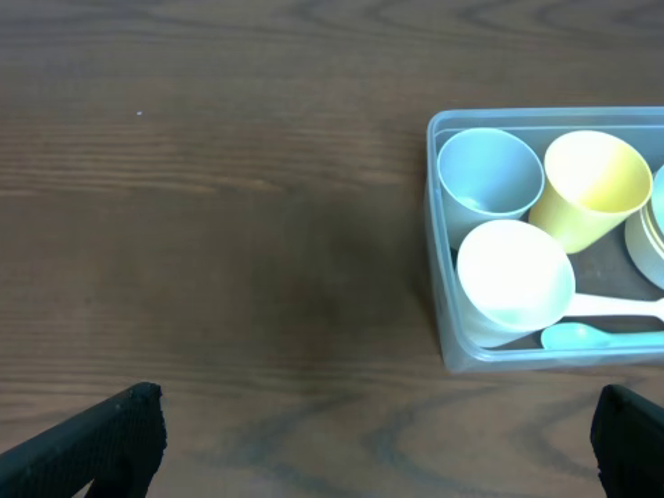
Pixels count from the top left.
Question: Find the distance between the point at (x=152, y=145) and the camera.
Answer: 442 mm.

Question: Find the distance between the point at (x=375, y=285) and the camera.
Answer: 371 mm.

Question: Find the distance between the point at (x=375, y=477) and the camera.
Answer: 308 mm.

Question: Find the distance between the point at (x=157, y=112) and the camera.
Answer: 460 mm.

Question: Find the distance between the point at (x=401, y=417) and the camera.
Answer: 325 mm.

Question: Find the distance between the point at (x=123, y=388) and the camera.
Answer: 343 mm.

